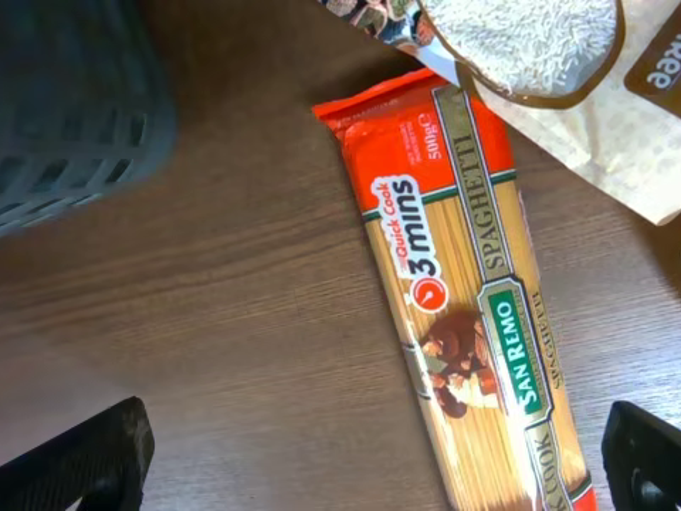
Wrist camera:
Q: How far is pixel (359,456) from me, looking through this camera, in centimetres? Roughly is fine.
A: 30 centimetres
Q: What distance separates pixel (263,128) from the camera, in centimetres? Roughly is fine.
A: 28 centimetres
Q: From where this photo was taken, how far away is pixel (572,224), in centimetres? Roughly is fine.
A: 25 centimetres
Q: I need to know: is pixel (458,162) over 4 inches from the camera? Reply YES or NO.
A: YES
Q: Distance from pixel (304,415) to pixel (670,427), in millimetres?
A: 253 millimetres
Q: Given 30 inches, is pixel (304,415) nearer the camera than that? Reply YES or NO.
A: YES
